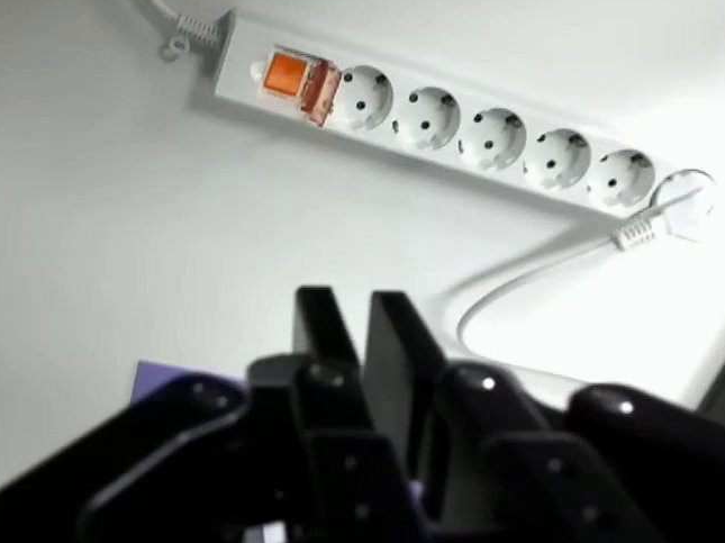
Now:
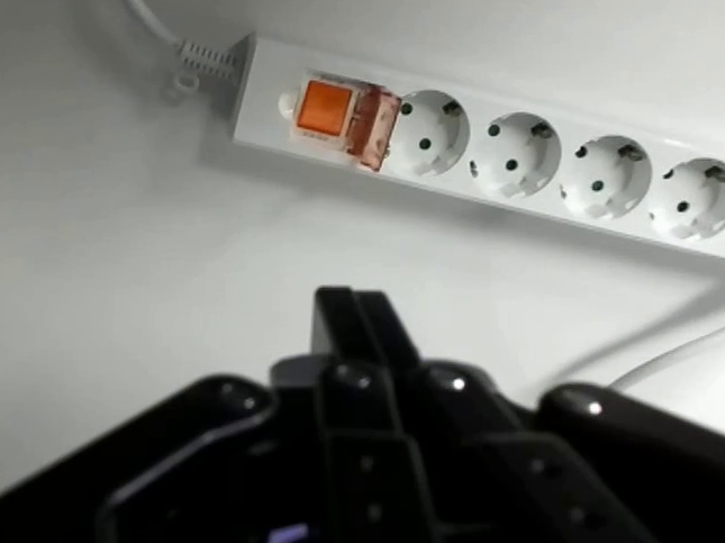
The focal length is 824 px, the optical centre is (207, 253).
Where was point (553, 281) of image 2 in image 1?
[453, 217]
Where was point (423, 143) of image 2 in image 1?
[359, 104]
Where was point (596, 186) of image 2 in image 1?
[487, 144]
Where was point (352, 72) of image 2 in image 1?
[307, 48]
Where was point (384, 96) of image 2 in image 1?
[331, 68]
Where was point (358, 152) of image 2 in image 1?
[308, 109]
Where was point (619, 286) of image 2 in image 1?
[502, 223]
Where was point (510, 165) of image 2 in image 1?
[424, 125]
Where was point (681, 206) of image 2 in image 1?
[550, 163]
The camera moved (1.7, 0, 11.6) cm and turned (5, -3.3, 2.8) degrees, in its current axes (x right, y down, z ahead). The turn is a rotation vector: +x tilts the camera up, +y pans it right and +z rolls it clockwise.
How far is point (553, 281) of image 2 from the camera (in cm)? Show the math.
Match in image 1: (453, 217)
Lens distortion: small
Corrected for the turn = (453, 217) rotated by (-5, 3.3, -2.8) degrees = (505, 276)
Parallax in x = 505 - 553 = -48 px
Pixels from centre = 505 - 207 = 298 px
Depth = (focal length * move right - pixels from centre * move ahead) / parallax = (824 * 1.7 - 298 * 11.6) / (-48) = (1400.8 - 3456.8) / (-48) = -2056 / (-48) = 42.8 cm
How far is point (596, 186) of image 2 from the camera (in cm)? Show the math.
Match in image 1: (487, 144)
Lens distortion: small
Corrected for the turn = (487, 144) rotated by (-5, 3.3, -2.8) degrees = (534, 200)
Parallax in x = 534 - 596 = -62 px
Pixels from centre = 534 - 207 = 327 px
Depth = (focal length * move right - pixels from centre * move ahead) / parallax = (824 * 1.7 - 327 * 11.6) / (-62) = (1400.8 - 3793.2) / (-62) = -2392.4 / (-62) = 38.6 cm
